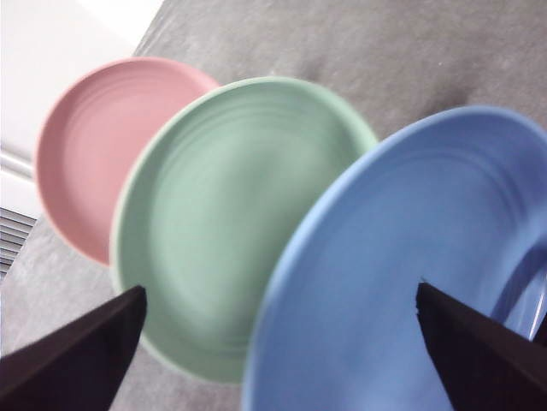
1. Taking the green plate at 214,222 as the reference, how far behind it is the pink plate at 102,146 in depth in cm? Round it.
about 11 cm
2. How far away does the point at 238,121 sit from the point where this was shot in cm? Round it.
about 23 cm
3. Checking: how far is the point at 306,26 from my camera right now in cm? Round it.
about 49 cm
4. is the point at 345,111 more distant from the lens than the point at 55,212
no
5. If I'm looking through this camera, how far away is the point at 188,40 in cm? Round it.
about 67 cm
6. Depth to the point at 400,28, please. (Unit: cm) Round it.
about 39 cm
7. The point at 238,121 is how far from the pink plate at 102,146 in cm? Round it.
about 19 cm
